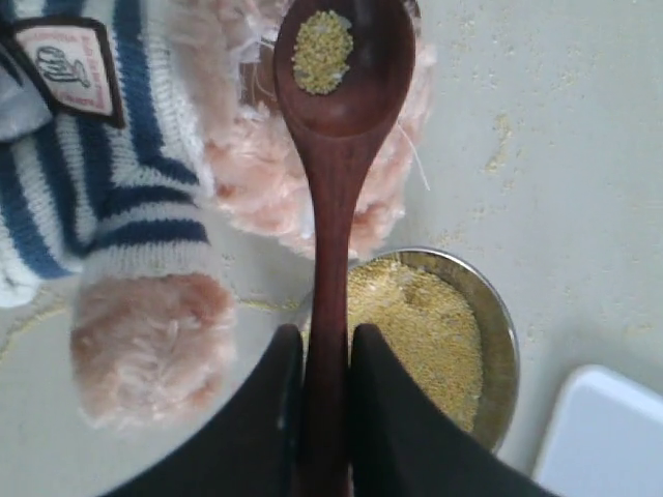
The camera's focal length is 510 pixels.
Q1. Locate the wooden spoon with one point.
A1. (x=329, y=207)

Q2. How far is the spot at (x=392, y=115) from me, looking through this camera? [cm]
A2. approx. 11.1 cm

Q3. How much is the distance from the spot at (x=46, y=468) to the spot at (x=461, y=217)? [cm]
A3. approx. 28.4 cm

